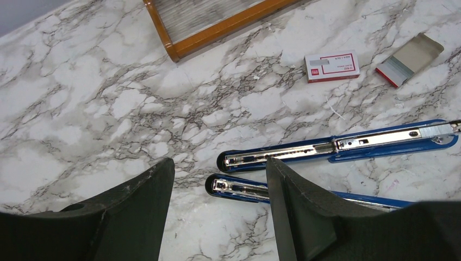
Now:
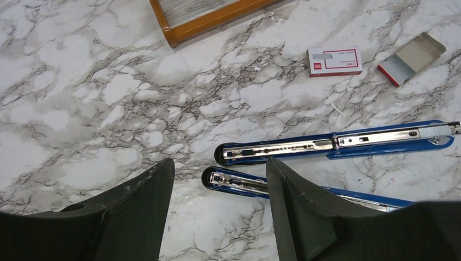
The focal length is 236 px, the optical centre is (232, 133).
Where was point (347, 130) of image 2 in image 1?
[347, 133]
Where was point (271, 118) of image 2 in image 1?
[271, 124]
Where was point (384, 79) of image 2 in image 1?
[383, 81]
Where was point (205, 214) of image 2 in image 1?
[210, 221]
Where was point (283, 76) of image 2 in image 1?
[282, 83]
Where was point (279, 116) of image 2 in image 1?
[279, 122]
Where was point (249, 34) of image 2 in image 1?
[248, 45]
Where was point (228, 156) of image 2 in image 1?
[229, 163]
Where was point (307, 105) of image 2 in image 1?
[306, 110]
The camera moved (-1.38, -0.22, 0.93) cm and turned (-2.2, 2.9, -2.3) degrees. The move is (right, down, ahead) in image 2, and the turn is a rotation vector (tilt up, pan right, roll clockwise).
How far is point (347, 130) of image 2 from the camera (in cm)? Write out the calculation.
In image 1: (347, 133)
Lens distortion: small
With the camera's turn undone = (347, 133) rotated by (2.2, -2.9, 2.3) degrees = (333, 128)
Shift in x = 333 - 347 = -14 px
Pixels from centre = 333 - 232 = 101 px
Depth = (focal length * move right - pixels from centre * move ahead) / shift = (236 * (-1.38) - 101 * 0.93) / (-14) = (-325.68 - 93.93) / (-14) = -419.61 / (-14) = 30.0 cm
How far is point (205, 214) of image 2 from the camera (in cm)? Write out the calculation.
In image 1: (210, 221)
Lens distortion: small
With the camera's turn undone = (210, 221) rotated by (2.2, -2.9, 2.3) degrees = (195, 210)
Shift in x = 195 - 205 = -10 px
Pixels from centre = 195 - 232 = -37 px
Depth = (focal length * move right - pixels from centre * move ahead) / shift = (236 * (-1.38) - (-37) * 0.93) / (-10) = (-325.68 - (-34.41)) / (-10) = -291.27 / (-10) = 29.1 cm
